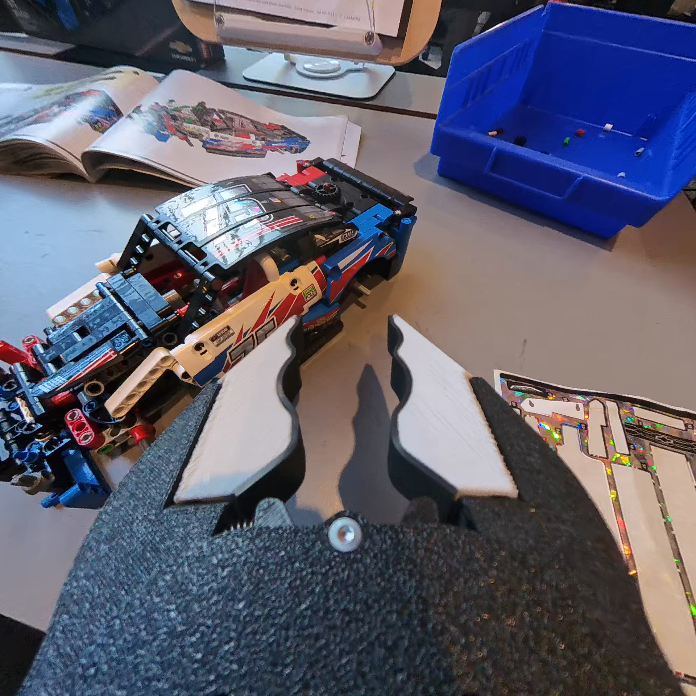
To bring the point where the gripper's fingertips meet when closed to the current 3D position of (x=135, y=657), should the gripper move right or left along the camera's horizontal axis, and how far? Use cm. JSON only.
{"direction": "left", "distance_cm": 2.8}

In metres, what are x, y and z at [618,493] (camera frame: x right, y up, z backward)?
(0.147, -0.079, -0.159)

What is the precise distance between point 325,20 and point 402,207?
0.34m

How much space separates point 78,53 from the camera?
504 millimetres

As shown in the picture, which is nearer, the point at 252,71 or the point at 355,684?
the point at 355,684

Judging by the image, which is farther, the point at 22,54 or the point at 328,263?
the point at 22,54

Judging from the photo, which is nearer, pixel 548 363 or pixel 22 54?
pixel 548 363

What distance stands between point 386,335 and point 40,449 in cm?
20.3

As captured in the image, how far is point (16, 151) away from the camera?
286mm

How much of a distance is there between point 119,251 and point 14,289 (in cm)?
7.6

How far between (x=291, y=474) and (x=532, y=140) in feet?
1.66

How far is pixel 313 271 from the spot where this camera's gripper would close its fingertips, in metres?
0.05

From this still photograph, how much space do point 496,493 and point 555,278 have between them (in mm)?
256

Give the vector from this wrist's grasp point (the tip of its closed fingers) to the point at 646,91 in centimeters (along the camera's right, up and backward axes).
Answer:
(37.6, 30.9, -21.5)

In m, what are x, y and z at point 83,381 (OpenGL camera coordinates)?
(-0.126, -0.016, -0.139)

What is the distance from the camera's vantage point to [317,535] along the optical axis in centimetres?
5.2

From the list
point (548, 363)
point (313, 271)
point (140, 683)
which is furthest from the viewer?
point (548, 363)

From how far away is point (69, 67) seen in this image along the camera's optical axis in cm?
46.8

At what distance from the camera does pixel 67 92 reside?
348 millimetres

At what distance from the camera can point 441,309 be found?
0.23 meters

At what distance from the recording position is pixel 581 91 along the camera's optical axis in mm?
399

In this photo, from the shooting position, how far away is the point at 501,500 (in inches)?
2.42

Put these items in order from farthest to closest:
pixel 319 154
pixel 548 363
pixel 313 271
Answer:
1. pixel 319 154
2. pixel 548 363
3. pixel 313 271

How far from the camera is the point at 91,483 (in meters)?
0.15

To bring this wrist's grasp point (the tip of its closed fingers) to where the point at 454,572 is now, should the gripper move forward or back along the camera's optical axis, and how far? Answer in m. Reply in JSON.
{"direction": "back", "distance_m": 0.106}

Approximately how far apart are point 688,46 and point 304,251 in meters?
0.53

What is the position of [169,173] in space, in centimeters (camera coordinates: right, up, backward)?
(-17.4, 16.9, -28.4)
